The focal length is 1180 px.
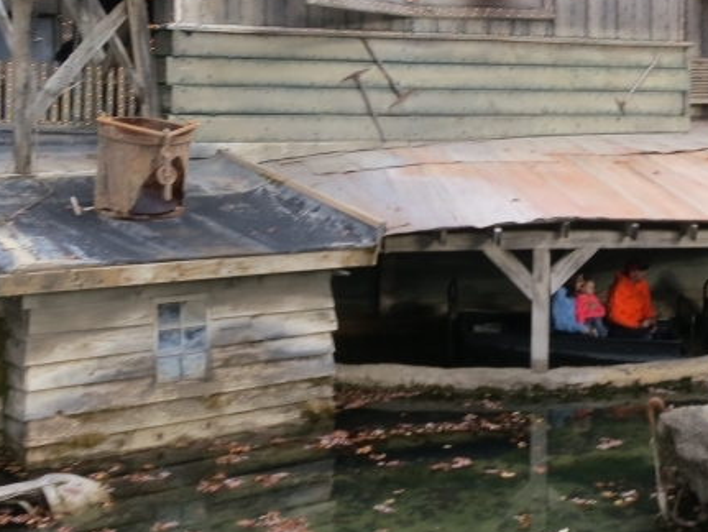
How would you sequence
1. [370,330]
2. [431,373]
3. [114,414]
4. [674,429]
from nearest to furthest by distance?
[674,429] < [114,414] < [431,373] < [370,330]

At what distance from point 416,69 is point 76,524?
7268 mm

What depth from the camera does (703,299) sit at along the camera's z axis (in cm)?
1431

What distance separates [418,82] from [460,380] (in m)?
3.97

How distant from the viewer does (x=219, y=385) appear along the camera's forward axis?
1055 centimetres

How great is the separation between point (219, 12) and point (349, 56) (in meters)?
1.55

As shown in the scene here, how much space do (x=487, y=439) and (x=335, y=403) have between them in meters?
1.72

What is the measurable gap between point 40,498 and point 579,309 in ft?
20.4

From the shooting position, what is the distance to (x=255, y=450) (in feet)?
34.6

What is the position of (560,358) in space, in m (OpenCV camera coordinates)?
(2.29, 1.03, 13.08)

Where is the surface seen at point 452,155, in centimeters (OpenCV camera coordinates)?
(114, -129, 1370)

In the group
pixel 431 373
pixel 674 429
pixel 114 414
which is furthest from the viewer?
pixel 431 373

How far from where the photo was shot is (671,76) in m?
15.8

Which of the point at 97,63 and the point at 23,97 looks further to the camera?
the point at 97,63

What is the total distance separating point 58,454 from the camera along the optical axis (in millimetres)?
9897

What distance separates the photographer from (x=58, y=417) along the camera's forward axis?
32.4 feet

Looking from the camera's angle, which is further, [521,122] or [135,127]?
[521,122]

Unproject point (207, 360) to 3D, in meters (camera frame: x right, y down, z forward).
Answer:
(-1.21, 0.78, 10.50)

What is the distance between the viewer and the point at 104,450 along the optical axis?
10.1 metres

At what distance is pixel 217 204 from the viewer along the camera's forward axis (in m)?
11.6

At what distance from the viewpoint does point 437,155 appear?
44.8 ft

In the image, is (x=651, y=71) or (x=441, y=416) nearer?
(x=441, y=416)

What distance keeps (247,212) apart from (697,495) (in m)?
4.98
